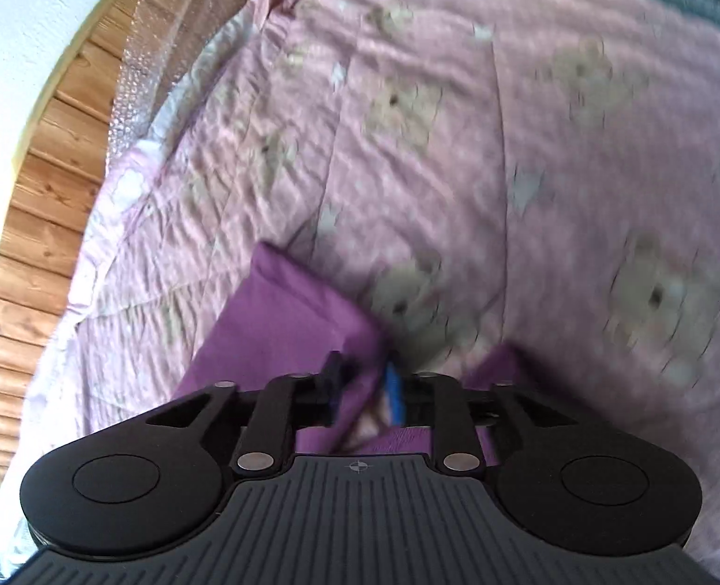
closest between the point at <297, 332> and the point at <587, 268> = point at <587, 268>
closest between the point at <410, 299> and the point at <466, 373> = point at <466, 373>
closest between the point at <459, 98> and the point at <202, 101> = point at <459, 98>
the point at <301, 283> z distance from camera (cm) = 18
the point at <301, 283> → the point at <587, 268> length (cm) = 14
